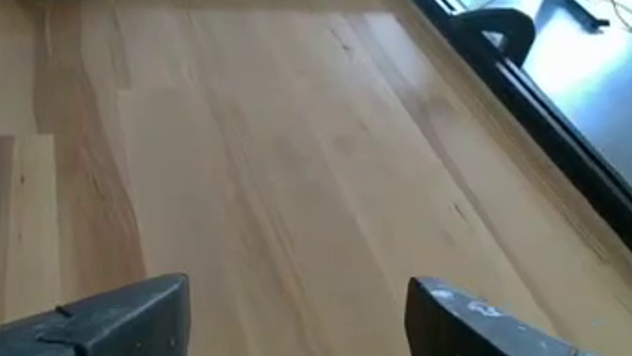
Operator: does the surface at <221, 167> sit further than 20 cm away from the lens
Robot: yes
Operator: Less than 30 cm from the camera: is that where the surface at <498, 211> is?
Robot: no
Operator: how far away is the surface at <484, 331> from the surface at <491, 178>
Robot: 38.0 cm
Operator: Please report the distance between the lens and the surface at <162, 224>.
Robot: 34.0 cm
Operator: Please report the distance between the lens and the surface at <484, 331>.
Robot: 8.2 cm
